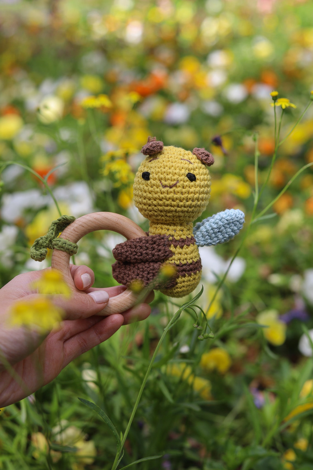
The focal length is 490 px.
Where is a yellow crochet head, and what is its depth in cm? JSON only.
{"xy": [172, 183], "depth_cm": 32.9}
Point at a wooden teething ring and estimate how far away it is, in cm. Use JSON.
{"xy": [87, 229], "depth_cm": 33.9}
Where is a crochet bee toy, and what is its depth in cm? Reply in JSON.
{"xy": [173, 219], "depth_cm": 34.3}
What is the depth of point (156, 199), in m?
0.33
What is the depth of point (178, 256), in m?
0.34
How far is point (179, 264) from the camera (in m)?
0.34
